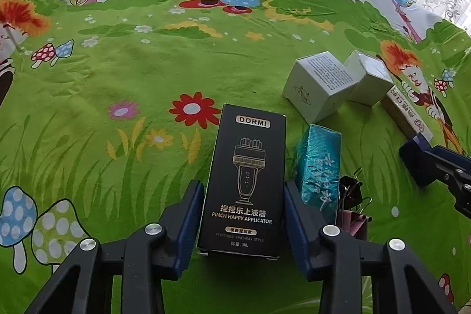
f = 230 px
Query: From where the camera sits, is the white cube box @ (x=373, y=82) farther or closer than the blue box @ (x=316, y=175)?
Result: farther
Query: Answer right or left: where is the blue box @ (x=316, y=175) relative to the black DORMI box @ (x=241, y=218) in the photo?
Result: right
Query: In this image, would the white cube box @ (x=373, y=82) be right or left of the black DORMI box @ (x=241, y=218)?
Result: right
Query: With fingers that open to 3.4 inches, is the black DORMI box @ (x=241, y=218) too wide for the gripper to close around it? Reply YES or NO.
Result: NO
